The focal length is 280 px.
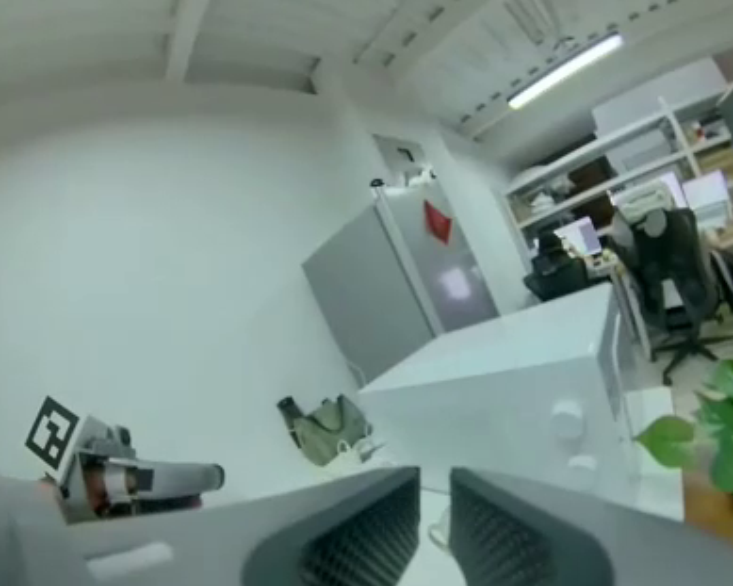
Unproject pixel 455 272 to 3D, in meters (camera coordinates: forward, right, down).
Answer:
(1.047, 0.331, -0.084)

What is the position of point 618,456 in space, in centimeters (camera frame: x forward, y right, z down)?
(19.6, 26.6, 17.3)

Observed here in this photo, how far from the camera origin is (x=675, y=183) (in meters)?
1.390

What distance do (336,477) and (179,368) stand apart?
684mm

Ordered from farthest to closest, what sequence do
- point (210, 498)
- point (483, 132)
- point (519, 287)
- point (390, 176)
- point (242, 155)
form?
1. point (483, 132)
2. point (519, 287)
3. point (390, 176)
4. point (242, 155)
5. point (210, 498)

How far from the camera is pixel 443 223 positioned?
107.1 cm

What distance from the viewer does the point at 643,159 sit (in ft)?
8.075

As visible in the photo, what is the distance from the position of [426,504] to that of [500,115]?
12.367ft

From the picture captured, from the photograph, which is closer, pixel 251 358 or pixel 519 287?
pixel 251 358

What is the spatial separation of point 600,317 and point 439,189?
1.745m

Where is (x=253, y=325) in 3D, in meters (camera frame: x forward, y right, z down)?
(1.162, -0.464, 0.122)

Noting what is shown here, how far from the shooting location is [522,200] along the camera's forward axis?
296.7cm

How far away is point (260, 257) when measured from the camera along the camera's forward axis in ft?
4.211

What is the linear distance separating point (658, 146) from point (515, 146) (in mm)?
1890

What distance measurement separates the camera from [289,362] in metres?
1.174

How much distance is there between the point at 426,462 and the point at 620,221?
1.532m

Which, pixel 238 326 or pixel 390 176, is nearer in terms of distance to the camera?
pixel 238 326

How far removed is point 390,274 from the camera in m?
0.968

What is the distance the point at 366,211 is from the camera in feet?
3.205

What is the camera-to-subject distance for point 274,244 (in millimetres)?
1337

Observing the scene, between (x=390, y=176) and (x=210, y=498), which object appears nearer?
(x=210, y=498)

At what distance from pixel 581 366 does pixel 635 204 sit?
1.462 meters

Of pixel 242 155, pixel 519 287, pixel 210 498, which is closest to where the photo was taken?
pixel 210 498
